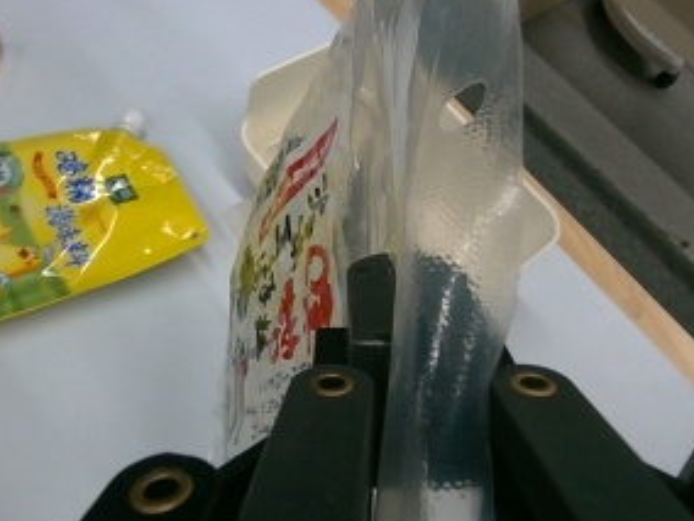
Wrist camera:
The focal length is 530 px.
(1) Roughly how far is the point at (35, 392) from the point at (91, 152) in the actual scene?
Solution: 0.186 m
(2) Give me the depth of the point at (555, 348).
Solution: 0.457 m
(3) Please verify whether the lens is less than 0.54 m from the point at (123, 265). True or false?
Solution: true
(4) How far off is the point at (91, 152) from whoever took this picture?
Solution: 0.419 m
(5) depth of the point at (648, 414) relative to the point at (35, 392), how much more
Solution: 0.107 m
